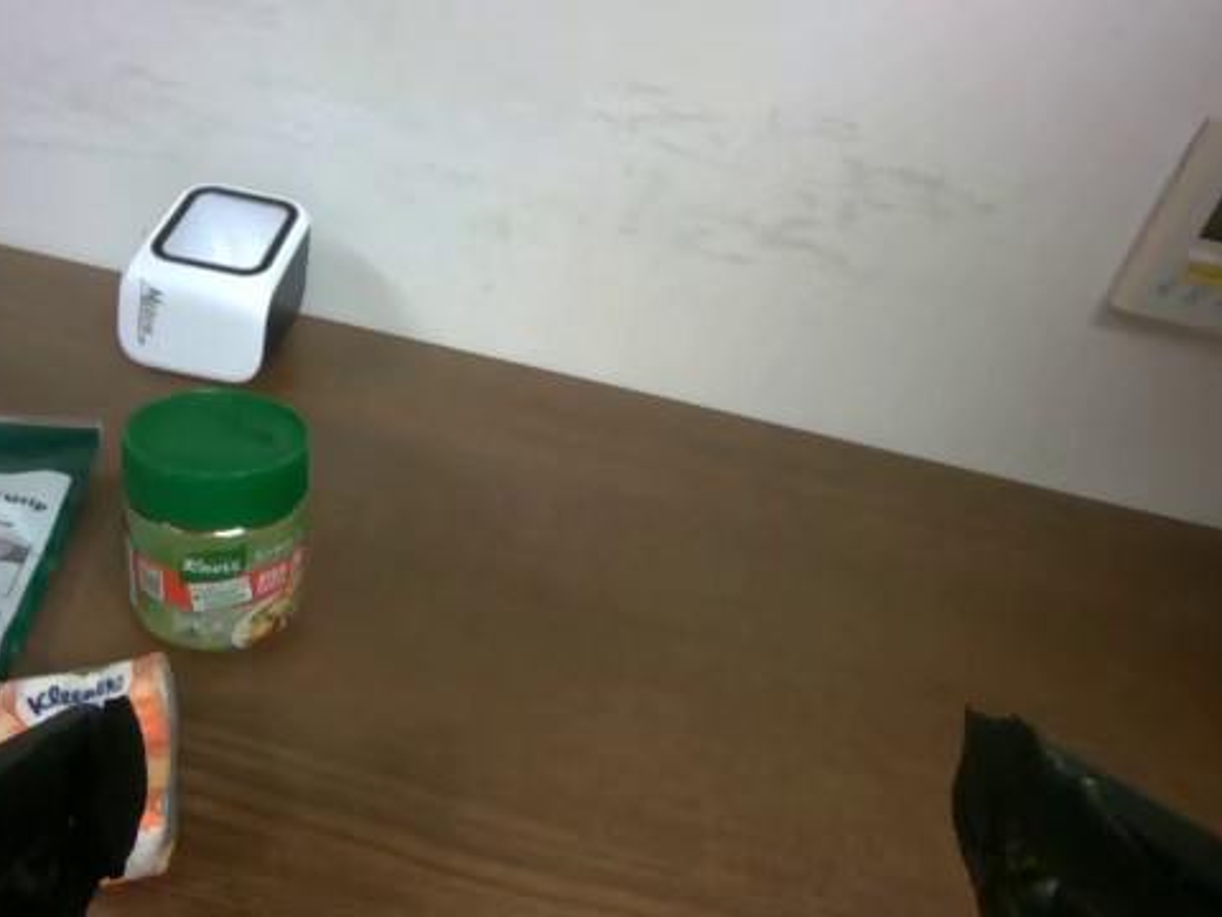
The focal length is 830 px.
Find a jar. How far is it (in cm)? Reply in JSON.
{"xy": [217, 444], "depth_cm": 30.2}
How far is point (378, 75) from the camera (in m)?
0.553
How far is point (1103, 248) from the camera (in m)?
0.546
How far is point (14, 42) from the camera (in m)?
0.573
